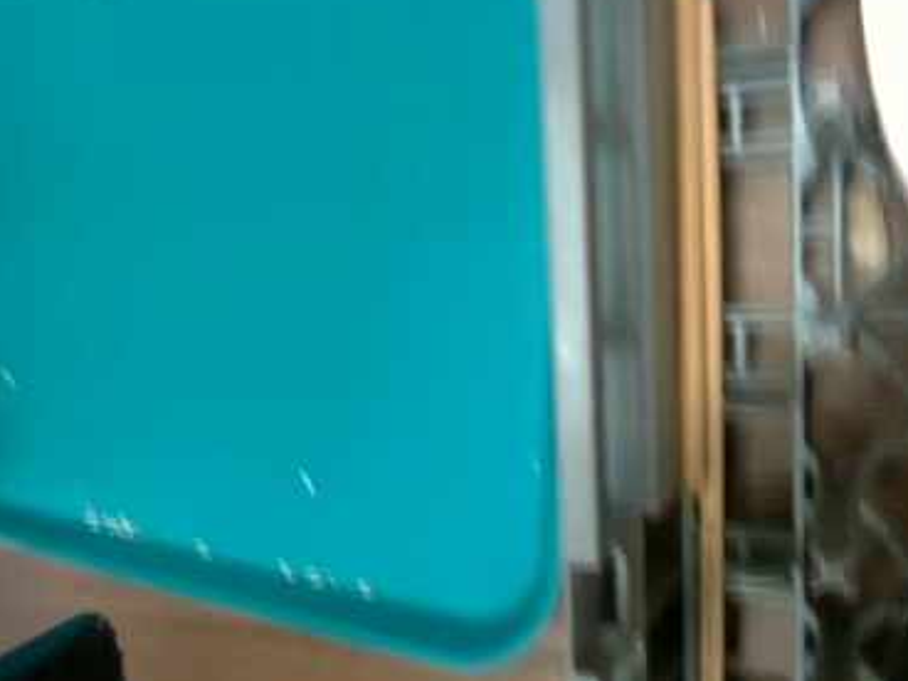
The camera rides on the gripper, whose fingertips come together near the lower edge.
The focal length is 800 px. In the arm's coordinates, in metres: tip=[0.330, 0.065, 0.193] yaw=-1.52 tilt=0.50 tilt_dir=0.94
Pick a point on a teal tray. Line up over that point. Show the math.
Teal tray: pixel (203, 114)
Spot straight below the gripper: (717, 414)
Offset right in the image ≈ -0.232 m
Offset up in the image ≈ 0.112 m
Image right, in the arm's axes = (cos(yaw), sin(yaw)) = (cos(-1.52), sin(-1.52)) = (0.051, -0.999)
Image up, in the arm's axes = (-sin(yaw), cos(yaw)) = (0.999, 0.051)
Move = offset right · image right + offset up · image up = -0.232 · (0.051, -0.999) + 0.112 · (0.999, 0.051) = (0.100, 0.237) m
Goal = tip + move = (0.330, 0.065) + (0.100, 0.237) = (0.430, 0.302) m
Distance to move = √(0.100² + 0.237²) = 0.257 m
Lined up already (within 0.02 m)? 0.257 ≥ 0.02, so no
